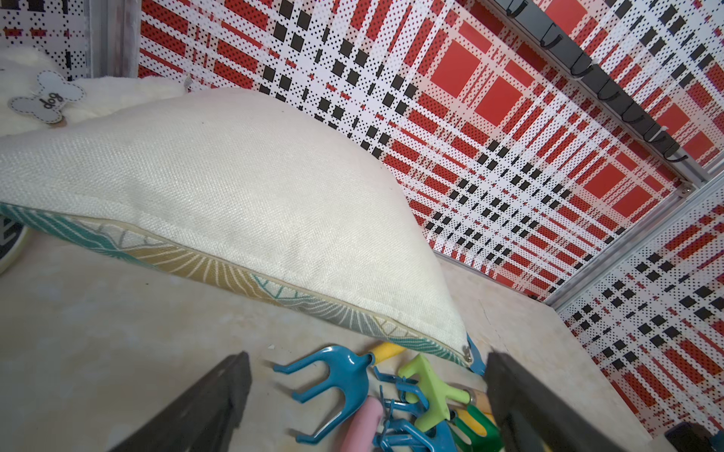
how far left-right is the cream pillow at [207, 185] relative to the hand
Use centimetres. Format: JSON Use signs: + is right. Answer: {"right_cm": -12.5}
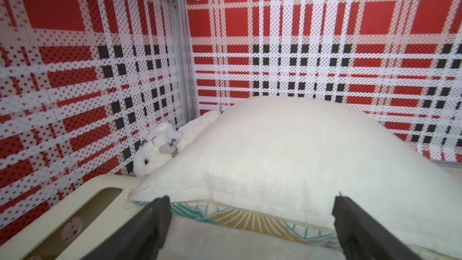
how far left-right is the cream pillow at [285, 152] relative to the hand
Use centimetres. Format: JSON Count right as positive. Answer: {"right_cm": 4.5}
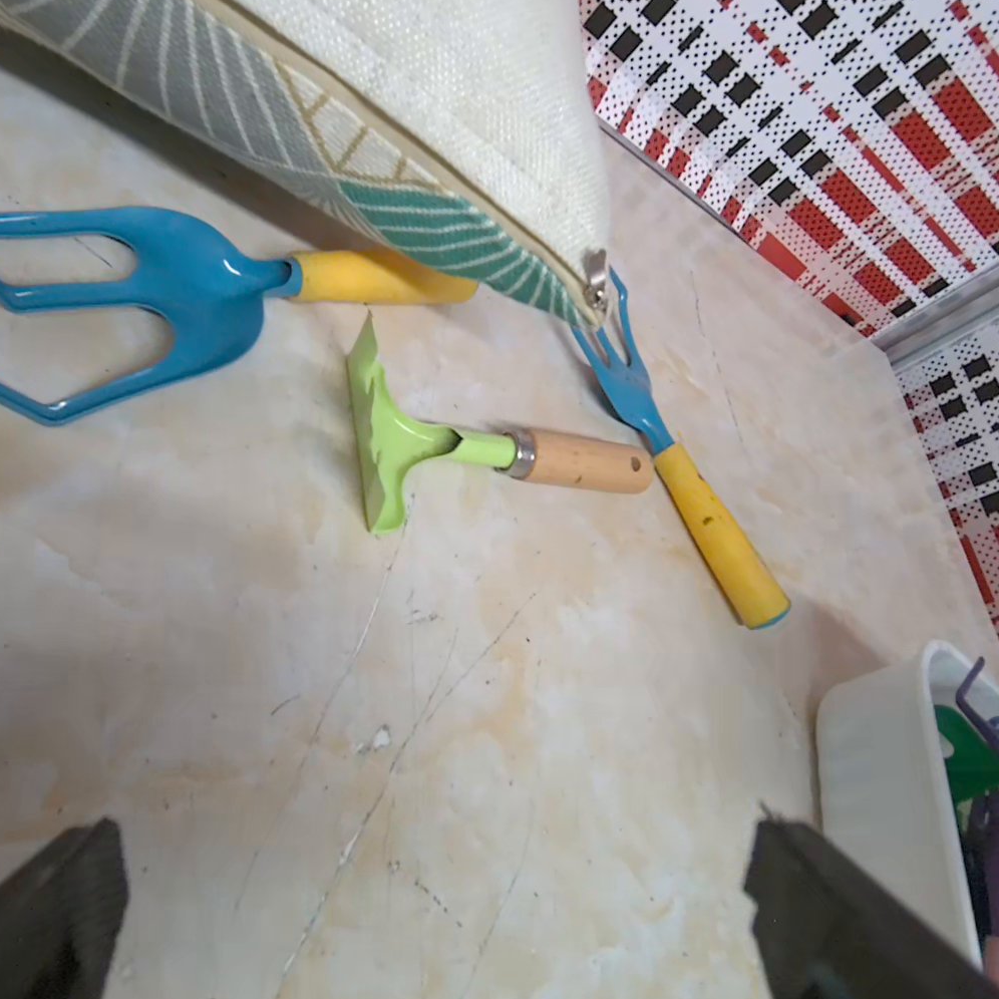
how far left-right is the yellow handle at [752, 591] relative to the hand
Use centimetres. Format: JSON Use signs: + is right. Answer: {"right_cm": 16.9}
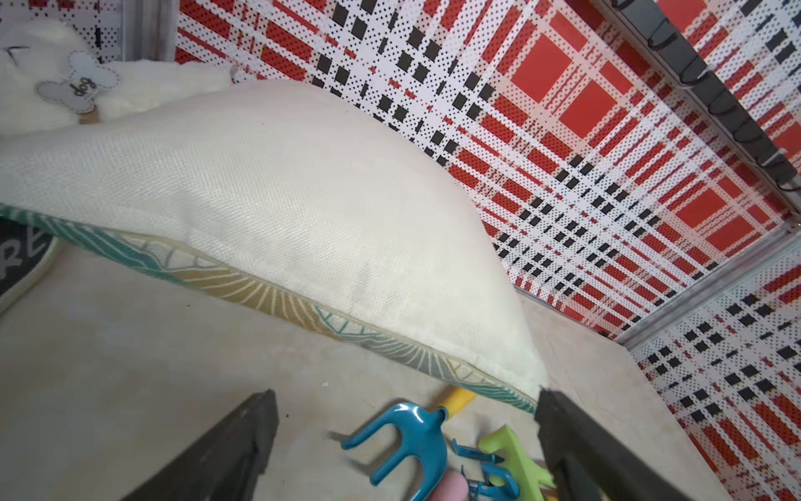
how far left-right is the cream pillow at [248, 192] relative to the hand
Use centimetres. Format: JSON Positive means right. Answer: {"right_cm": -10.1}
